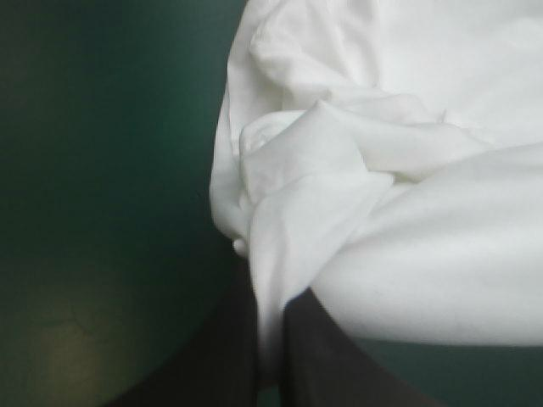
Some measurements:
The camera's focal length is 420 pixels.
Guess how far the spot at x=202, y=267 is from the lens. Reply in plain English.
Depth: 9.8 inches.

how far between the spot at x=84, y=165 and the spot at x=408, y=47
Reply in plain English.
Somewhere around 8.2 inches.

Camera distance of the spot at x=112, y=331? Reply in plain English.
The camera is 9.5 inches from the spot at x=112, y=331.

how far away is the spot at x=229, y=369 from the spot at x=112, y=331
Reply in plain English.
I get 7.9 inches.

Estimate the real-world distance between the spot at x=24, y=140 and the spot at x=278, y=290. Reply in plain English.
Just about 8.8 inches.

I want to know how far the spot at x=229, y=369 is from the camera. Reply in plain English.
Maybe 2.7 inches.

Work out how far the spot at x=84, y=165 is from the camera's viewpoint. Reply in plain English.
About 10.1 inches from the camera.

